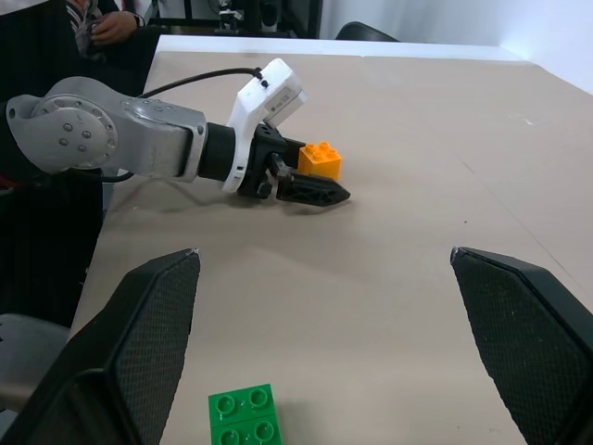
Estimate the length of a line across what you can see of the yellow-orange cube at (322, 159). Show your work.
Real size ~ 4.0 cm
Endpoints: (299, 154), (340, 163)
Size in pixels = sqrt((340 - 299)**2 + (163 - 154)**2) = 42 px
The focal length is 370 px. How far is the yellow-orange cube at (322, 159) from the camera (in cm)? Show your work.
Depth = focal length * real size / size in pixels = 370 * 4.0 / 42 = 35.2 cm
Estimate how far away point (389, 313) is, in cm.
25.5
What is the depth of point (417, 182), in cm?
38.7
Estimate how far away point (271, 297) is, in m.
0.26
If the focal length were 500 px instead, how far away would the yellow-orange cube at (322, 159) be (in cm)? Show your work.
Depth = focal length * real size / size in pixels = 500 * 4.0 / 42 = 47.6 cm
